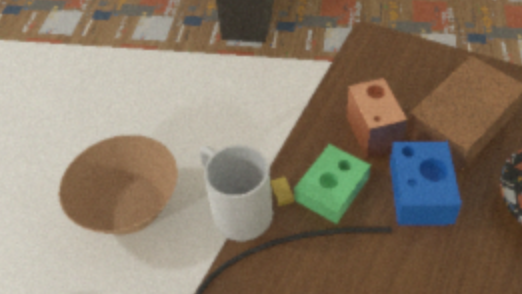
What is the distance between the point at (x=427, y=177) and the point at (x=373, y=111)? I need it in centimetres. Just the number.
10.2
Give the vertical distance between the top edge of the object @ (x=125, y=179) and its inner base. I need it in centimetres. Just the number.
5.2
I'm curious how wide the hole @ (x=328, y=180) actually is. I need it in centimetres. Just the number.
2.3
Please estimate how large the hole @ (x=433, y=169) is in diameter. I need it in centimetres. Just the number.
3.3
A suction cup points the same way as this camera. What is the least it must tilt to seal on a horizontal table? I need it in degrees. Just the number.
38
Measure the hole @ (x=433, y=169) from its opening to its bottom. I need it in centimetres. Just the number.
1.8
